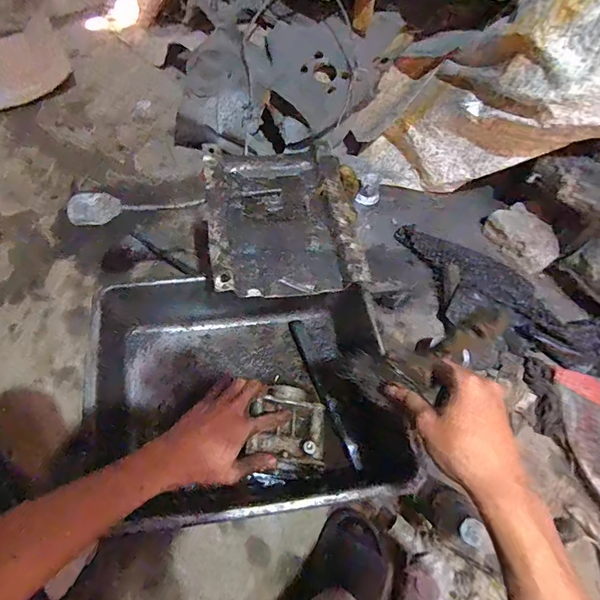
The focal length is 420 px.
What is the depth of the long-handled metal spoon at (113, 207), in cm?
55.5
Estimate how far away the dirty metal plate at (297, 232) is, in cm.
53.7
